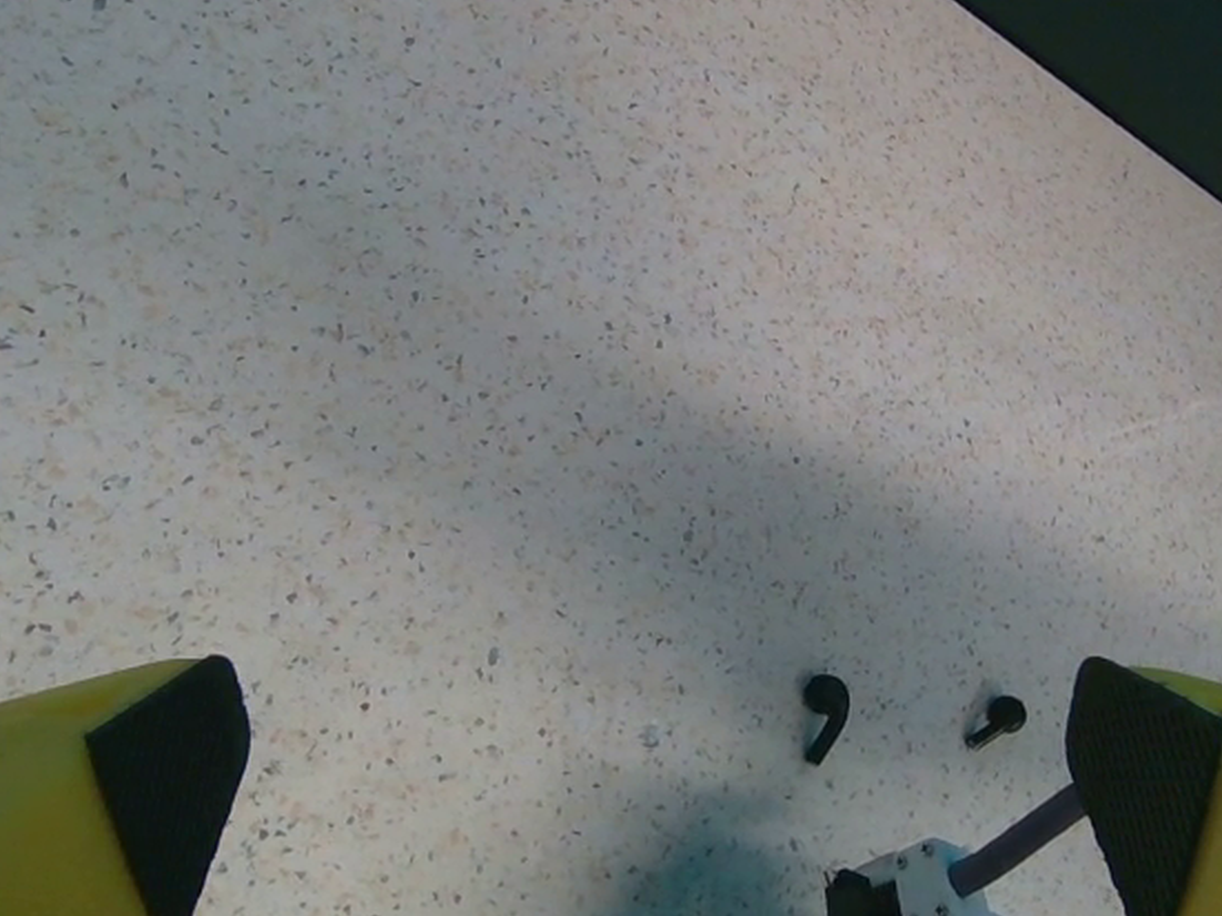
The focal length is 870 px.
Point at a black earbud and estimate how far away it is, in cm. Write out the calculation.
Position in the image: (826, 693)
Opposite edges: (826, 675), (826, 755)
Size in the image = 755 − 675 = 80 px
Actual size ≈ 2.9 cm
Distance = focal length × actual size / size in the image = 870 × 2.9 / 80 = 31.5 cm
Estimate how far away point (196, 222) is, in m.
0.259
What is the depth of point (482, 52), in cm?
32.5
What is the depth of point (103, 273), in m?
0.243
